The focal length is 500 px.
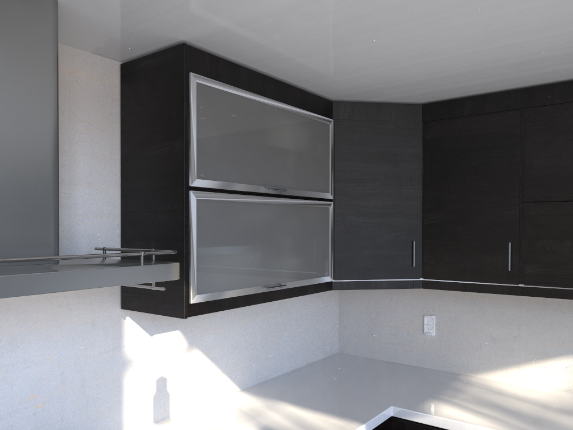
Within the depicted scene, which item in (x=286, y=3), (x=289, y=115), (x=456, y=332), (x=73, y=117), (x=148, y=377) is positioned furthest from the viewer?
(x=456, y=332)

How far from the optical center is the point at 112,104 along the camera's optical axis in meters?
1.83

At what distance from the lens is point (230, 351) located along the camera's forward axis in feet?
7.59

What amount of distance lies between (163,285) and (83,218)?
370 mm

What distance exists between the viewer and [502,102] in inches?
87.4

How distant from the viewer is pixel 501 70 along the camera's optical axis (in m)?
1.96

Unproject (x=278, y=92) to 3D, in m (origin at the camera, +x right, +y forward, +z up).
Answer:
(-0.03, 2.05, 0.54)

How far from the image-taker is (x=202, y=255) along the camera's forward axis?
1691 millimetres

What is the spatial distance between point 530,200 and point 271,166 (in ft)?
3.72

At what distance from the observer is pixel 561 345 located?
2.36m

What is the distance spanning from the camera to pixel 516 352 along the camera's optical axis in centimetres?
248

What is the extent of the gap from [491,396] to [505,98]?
135 cm

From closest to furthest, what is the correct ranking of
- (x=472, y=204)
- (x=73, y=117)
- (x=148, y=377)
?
(x=73, y=117) < (x=148, y=377) < (x=472, y=204)

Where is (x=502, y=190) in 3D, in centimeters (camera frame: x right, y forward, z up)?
(96, 222, 14)

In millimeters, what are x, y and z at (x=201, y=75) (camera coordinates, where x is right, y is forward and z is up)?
(-289, 1692, 500)

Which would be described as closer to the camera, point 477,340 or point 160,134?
point 160,134

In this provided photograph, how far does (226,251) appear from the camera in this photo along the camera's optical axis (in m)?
1.79

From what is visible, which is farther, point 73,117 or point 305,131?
point 305,131

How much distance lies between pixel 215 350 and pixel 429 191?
1262 mm

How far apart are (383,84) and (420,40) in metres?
0.49

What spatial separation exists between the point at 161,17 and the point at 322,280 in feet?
4.30

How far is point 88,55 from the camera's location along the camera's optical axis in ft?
5.75

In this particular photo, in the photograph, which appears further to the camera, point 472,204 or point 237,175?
point 472,204
